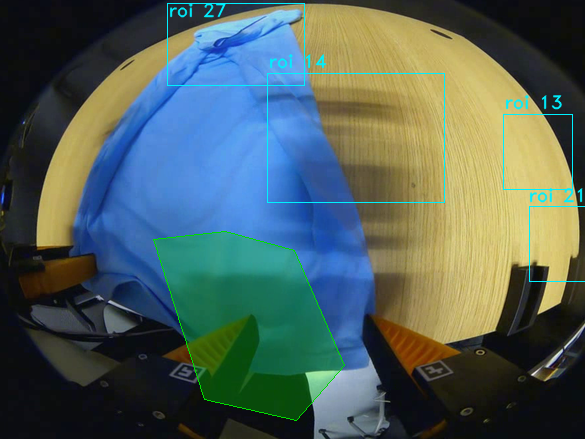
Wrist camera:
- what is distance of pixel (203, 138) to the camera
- 15.1 cm
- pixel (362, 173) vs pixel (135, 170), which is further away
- pixel (135, 170)
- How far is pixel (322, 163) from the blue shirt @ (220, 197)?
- 7.4 cm
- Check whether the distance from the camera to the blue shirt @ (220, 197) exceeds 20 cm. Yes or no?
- no
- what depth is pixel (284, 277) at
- 13.0 cm
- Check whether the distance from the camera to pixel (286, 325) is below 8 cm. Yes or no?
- no
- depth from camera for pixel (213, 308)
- 13.4 cm
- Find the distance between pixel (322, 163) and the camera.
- 13.4 cm
